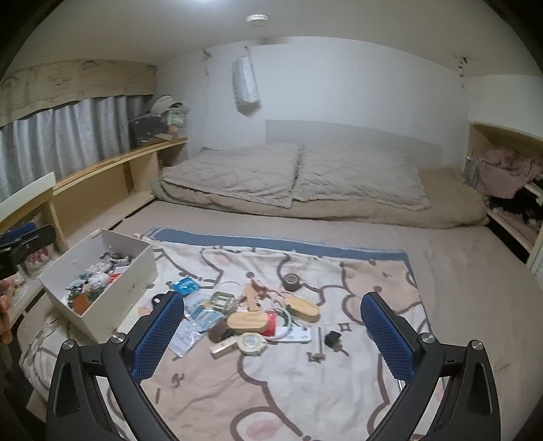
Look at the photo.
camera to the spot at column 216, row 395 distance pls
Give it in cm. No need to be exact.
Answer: Approximately 28cm.
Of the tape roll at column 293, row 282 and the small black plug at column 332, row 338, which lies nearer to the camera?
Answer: The small black plug is closest.
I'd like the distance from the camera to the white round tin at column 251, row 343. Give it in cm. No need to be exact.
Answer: It's roughly 37cm from the lens.
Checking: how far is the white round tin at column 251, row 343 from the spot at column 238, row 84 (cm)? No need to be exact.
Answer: 121cm
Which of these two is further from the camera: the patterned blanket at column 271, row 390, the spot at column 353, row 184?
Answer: I'd go with the spot at column 353, row 184.
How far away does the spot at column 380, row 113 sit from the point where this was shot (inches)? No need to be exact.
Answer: About 38in.
